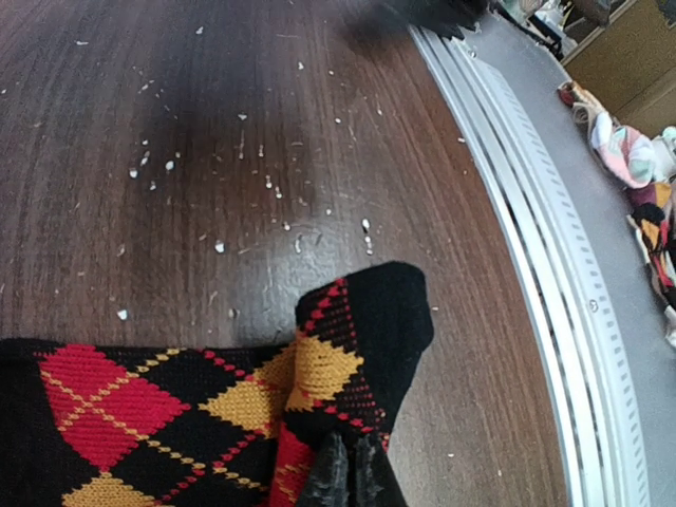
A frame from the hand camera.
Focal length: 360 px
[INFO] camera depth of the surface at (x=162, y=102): 13.4 cm
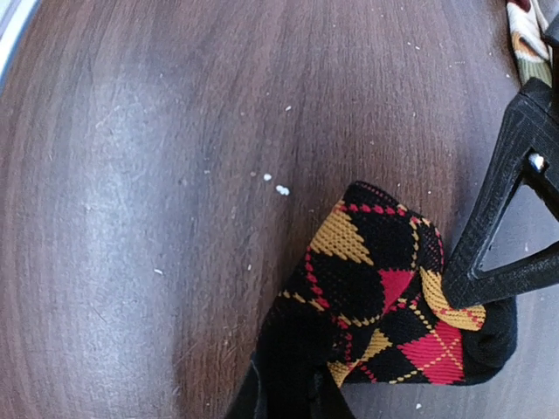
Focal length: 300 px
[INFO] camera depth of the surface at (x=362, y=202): 9.8 cm
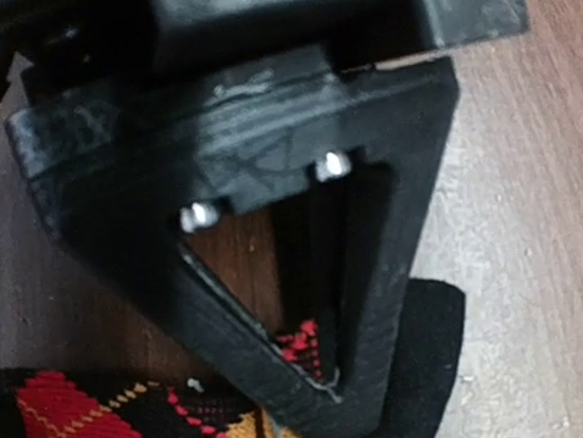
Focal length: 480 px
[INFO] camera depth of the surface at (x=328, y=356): 9.7 cm
